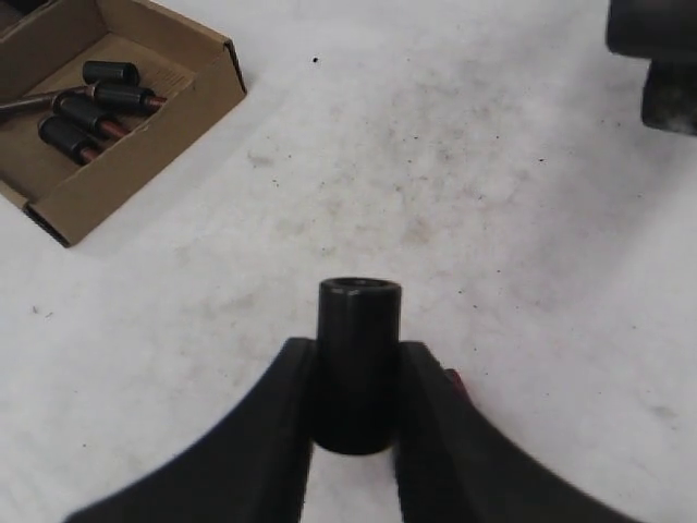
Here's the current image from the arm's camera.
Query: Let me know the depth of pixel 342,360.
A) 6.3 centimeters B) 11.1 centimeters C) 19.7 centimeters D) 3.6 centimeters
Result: B)
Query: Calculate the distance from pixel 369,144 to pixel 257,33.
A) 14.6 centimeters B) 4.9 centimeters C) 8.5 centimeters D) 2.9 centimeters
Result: A)
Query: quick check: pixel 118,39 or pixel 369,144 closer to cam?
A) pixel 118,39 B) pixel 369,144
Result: B)
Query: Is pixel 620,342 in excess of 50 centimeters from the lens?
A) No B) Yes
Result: A)
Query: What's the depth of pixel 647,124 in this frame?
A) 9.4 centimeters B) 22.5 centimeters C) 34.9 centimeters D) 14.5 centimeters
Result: D)
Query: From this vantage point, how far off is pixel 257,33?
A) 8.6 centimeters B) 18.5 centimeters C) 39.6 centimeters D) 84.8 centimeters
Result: C)
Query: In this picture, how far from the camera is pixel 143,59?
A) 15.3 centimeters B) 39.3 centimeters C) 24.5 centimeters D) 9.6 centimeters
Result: B)
